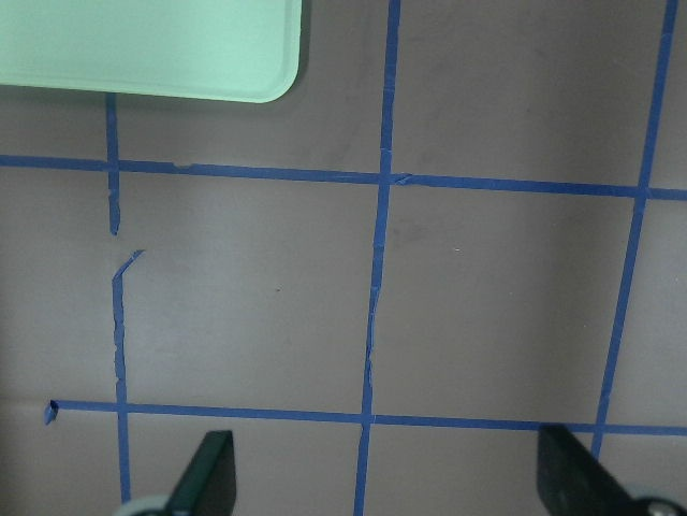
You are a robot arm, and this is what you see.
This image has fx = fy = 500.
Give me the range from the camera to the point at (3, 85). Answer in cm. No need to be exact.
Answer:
That's 43 cm.
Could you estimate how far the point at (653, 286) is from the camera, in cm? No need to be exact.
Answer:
Its depth is about 47 cm.
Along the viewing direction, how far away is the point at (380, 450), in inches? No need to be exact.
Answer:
The depth is 20 in.
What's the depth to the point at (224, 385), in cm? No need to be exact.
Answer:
Depth: 49 cm.
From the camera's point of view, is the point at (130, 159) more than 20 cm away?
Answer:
yes
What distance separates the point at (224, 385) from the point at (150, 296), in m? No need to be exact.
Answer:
Straight line: 0.11 m.
